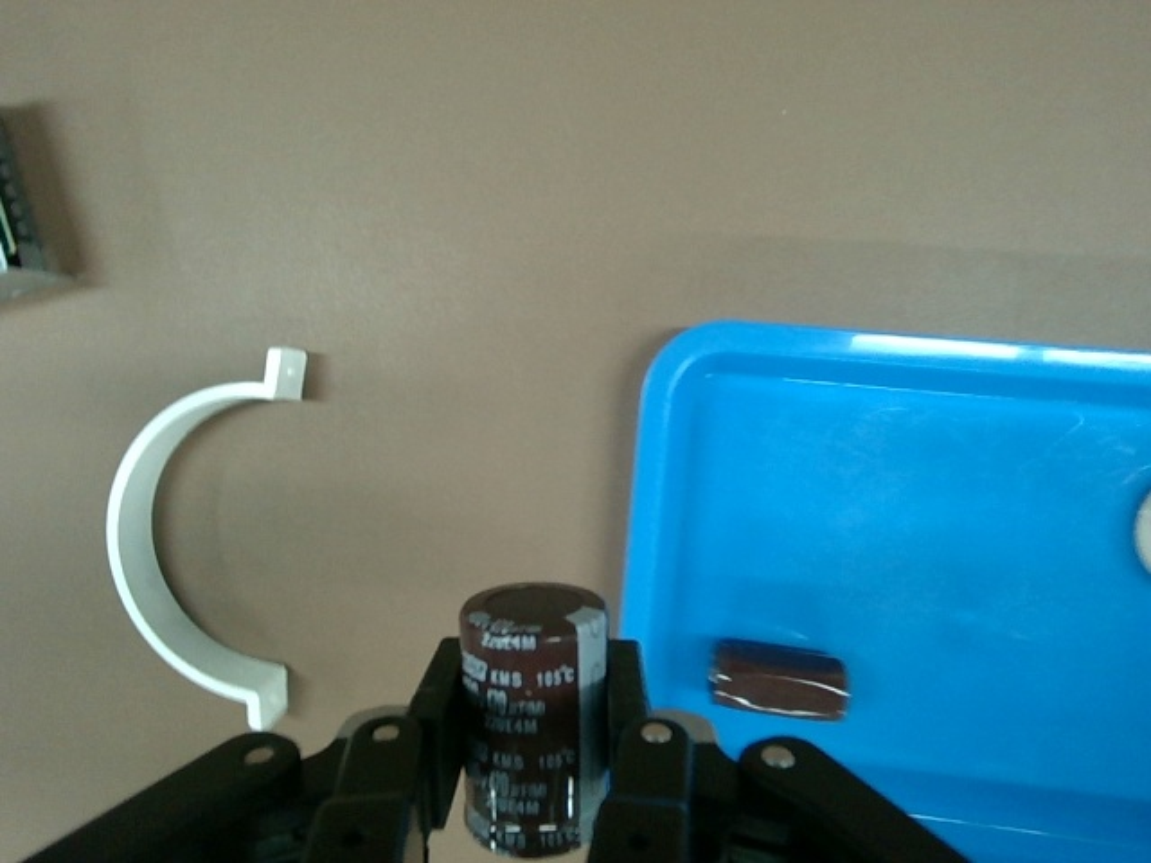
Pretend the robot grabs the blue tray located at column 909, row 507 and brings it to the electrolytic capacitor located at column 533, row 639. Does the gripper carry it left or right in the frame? left
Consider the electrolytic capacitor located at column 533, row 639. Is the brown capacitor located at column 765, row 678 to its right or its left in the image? right
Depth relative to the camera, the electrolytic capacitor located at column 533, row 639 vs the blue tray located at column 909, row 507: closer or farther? closer
